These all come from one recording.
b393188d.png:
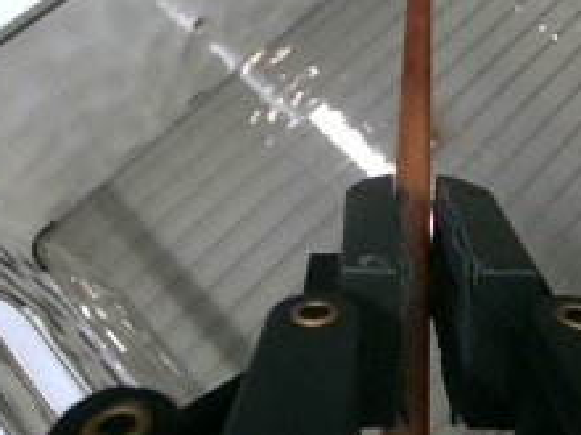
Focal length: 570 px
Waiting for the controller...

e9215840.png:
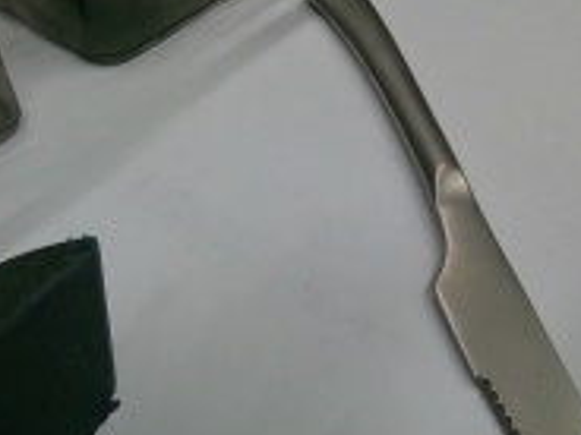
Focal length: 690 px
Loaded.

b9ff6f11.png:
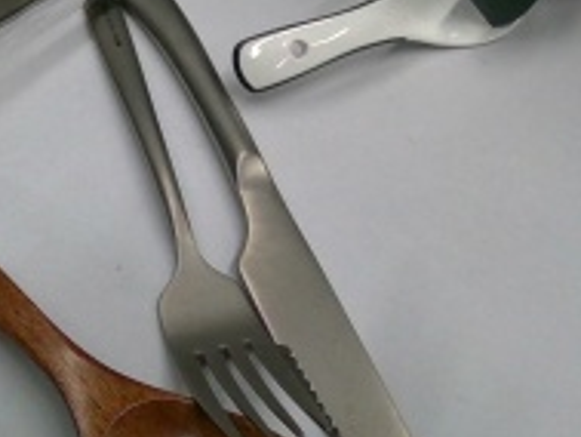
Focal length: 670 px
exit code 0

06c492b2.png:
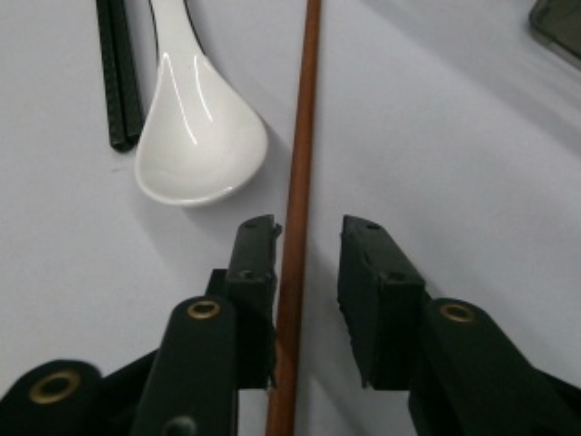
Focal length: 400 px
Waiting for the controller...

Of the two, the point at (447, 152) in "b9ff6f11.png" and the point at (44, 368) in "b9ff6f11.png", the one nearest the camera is the point at (44, 368) in "b9ff6f11.png".
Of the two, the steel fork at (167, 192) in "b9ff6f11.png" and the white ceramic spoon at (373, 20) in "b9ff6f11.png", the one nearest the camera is the steel fork.
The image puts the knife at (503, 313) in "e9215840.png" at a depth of 15.4 centimetres.
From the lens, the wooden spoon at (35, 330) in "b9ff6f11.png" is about 14.0 centimetres away.
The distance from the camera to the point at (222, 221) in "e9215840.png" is 17.8 centimetres.
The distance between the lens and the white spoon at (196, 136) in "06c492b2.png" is 13.0 centimetres.
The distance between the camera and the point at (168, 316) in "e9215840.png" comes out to 16.0 centimetres.
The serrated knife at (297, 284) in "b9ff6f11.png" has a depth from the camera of 17.2 centimetres.
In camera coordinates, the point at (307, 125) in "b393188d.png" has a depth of 21.0 centimetres.
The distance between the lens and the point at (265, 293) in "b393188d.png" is 19.3 centimetres.
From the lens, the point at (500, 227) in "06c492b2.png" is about 12.4 centimetres away.
